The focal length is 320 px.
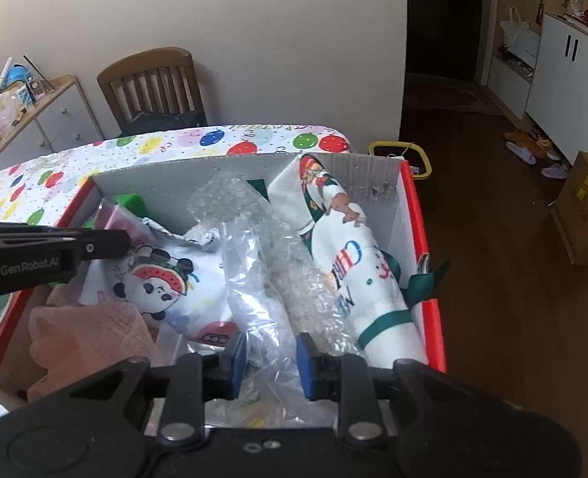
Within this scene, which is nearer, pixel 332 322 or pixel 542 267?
pixel 332 322

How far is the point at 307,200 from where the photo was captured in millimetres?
204

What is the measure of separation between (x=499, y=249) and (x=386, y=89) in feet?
2.651

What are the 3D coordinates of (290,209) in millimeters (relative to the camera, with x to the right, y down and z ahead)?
(-3, -21, 230)

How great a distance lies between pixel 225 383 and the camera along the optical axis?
0.276ft

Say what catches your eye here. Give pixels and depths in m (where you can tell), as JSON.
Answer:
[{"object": "pink cloth", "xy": [88, 329], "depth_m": 0.155}, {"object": "panda-print wipes pack", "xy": [164, 286], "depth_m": 0.194}, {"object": "clear plastic bag", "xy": [254, 311]}]

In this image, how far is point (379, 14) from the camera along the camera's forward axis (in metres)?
0.840

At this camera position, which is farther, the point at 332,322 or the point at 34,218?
the point at 34,218

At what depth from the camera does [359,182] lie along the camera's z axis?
238mm

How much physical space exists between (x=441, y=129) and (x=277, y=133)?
1.743m

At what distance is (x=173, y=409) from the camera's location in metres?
0.059

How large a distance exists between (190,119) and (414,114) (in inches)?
60.28

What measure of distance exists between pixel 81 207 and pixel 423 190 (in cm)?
144.6

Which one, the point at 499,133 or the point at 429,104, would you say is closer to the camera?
the point at 499,133

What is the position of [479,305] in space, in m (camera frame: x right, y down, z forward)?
(0.692, 0.229, 1.014)

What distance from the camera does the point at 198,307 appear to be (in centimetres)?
19.2

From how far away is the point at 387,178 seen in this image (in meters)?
0.230

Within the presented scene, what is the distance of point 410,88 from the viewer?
2158mm
